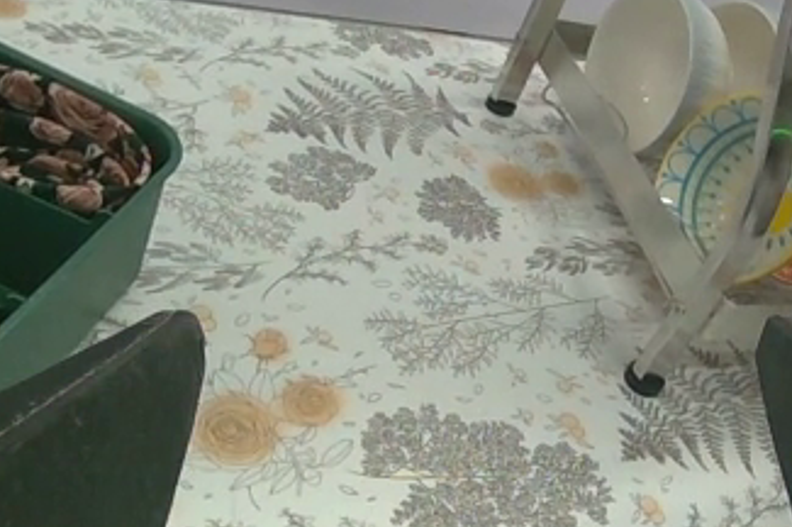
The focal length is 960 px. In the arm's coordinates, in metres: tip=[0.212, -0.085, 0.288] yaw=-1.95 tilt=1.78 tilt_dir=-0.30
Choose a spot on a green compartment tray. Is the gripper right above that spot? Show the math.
Green compartment tray: at (49, 311)
Where the gripper would land: below the image
Offset right in the image ≈ -0.107 m
Offset up in the image ≈ 0.171 m
Image right, in the arm's axes = (cos(yaw), sin(yaw)) = (cos(-1.95), sin(-1.95)) = (-0.370, -0.929)
Image up, in the arm's axes = (-sin(yaw), cos(yaw)) = (0.929, -0.370)
Move = offset right × image right + offset up × image up = -0.107 × (-0.370, -0.929) + 0.171 × (0.929, -0.370) = (0.198, 0.036) m
New position = tip + move = (0.212, -0.085) + (0.198, 0.036) = (0.410, -0.049) m
Distance to move = √(0.198² + 0.036²) = 0.201 m
Lined up (within 0.02 m)? 0.201 ≥ 0.02, so no
